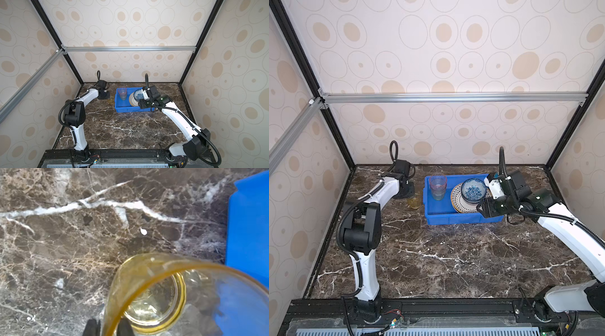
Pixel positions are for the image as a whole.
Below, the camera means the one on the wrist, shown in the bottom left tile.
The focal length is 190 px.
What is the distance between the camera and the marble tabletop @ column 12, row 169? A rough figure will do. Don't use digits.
Fourteen centimetres.
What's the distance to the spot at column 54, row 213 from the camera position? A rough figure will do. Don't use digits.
Fifteen centimetres.
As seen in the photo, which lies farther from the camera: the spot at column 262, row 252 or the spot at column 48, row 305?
The spot at column 48, row 305.
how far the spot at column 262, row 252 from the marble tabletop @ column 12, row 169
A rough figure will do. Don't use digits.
Nineteen centimetres.
